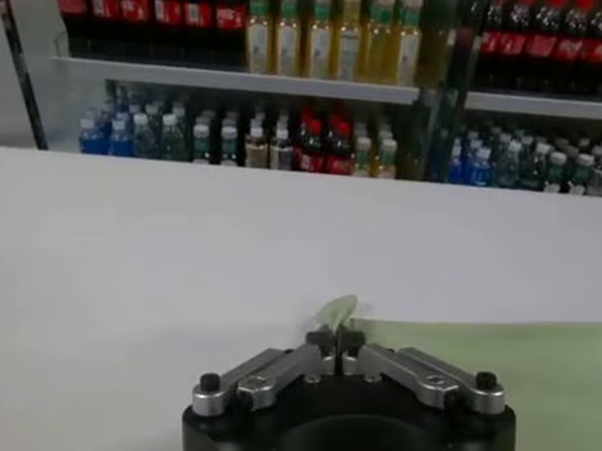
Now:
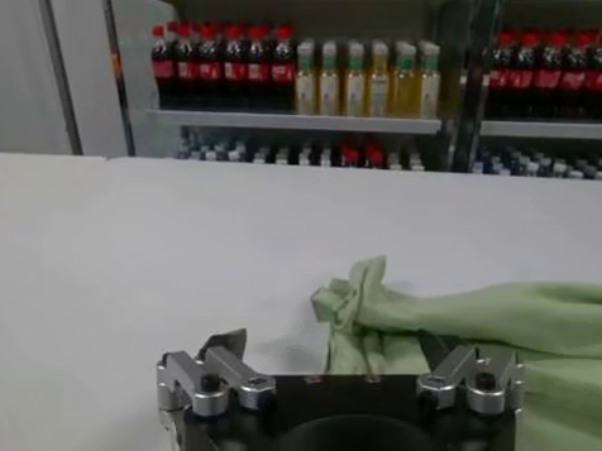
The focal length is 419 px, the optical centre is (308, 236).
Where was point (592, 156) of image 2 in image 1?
[572, 134]
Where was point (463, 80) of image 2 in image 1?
[450, 42]
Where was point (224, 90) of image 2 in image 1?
[155, 35]
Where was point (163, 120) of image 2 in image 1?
[76, 71]
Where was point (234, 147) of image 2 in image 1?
[171, 109]
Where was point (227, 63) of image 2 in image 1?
[157, 1]
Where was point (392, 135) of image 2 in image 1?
[361, 103]
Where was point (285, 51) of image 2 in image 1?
out of view
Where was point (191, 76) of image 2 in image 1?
[110, 14]
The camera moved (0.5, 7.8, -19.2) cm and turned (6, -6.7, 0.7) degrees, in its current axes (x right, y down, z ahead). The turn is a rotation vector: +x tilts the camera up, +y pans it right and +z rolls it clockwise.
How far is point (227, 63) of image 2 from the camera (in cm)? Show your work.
In image 1: (157, 1)
Lens distortion: small
Without the rotation = (157, 1) rotated by (-6, 6.7, -0.7) degrees = (214, 64)
Shift in x = 214 − 227 = -13 px
Pixels from centre = 214 − 308 = -94 px
Depth = (focal length × move right − pixels from centre × move ahead) ÷ shift = (419 × 0.5 − (-94) × (-19.2)) ÷ (-13) = (209.5 − 1804.8) ÷ (-13) = -1595.3 ÷ (-13) = 122.7 cm
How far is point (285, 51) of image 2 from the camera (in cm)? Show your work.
In image 1: out of view, so can't triangulate
Estimated depth ≈ 121.0 cm
